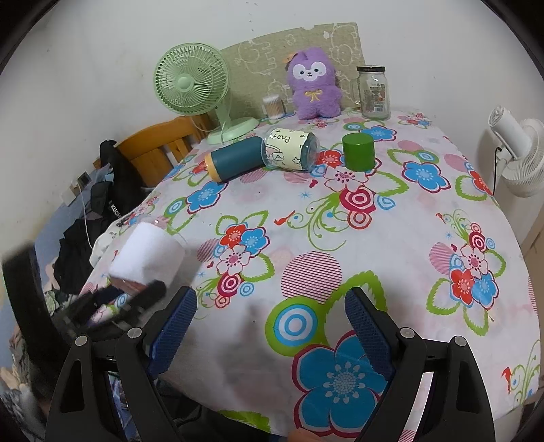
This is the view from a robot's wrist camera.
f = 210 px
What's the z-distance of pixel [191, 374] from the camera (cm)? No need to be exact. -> Roughly 15 cm.
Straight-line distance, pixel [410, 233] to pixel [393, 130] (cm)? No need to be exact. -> Roughly 30 cm.
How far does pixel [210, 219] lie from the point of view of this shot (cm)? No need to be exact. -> Roughly 30 cm.
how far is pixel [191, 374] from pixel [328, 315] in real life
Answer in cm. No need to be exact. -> Roughly 14 cm.
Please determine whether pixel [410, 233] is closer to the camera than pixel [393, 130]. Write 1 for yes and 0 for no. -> 1
